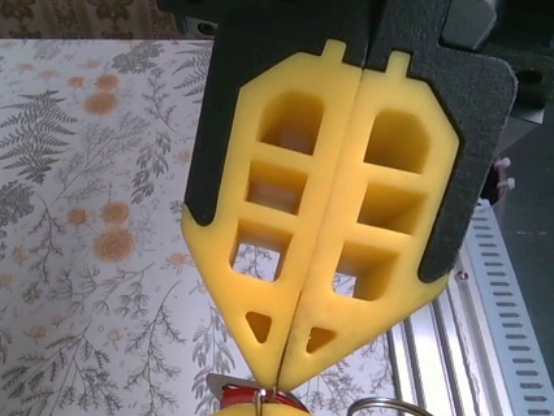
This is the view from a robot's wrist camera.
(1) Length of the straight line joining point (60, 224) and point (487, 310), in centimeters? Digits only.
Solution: 42.0
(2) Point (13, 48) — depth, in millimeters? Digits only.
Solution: 684
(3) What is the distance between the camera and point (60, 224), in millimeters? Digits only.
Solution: 503
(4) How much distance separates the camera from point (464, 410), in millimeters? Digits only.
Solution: 406
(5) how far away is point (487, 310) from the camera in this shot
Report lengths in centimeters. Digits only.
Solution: 46.6
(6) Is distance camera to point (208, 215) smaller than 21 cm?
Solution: yes
